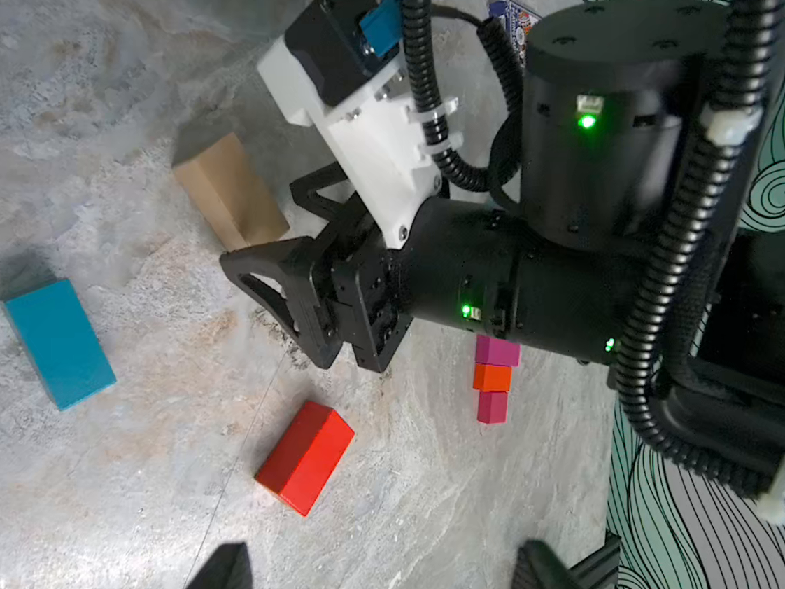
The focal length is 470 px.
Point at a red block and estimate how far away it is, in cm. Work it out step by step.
Location: (301, 463)
Opposite edges: (281, 438), (332, 472)
Size in the image = sqrt((332 - 281)^2 + (472 - 438)^2) = 61 px
Actual size ≈ 3.9 cm
Depth = focal length * actual size / size in the image = 470 * 3.9 / 61 = 30.0 cm
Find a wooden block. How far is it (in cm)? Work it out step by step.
Location: (217, 177)
Opposite edges: (204, 216), (261, 181)
Size in the image = sqrt((261 - 204)^2 + (216 - 181)^2) = 67 px
Actual size ≈ 3.6 cm
Depth = focal length * actual size / size in the image = 470 * 3.6 / 67 = 25.3 cm
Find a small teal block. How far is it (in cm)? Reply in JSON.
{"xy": [49, 317], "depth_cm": 20.2}
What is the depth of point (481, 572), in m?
0.49
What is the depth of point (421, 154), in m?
0.20
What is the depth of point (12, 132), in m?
0.21
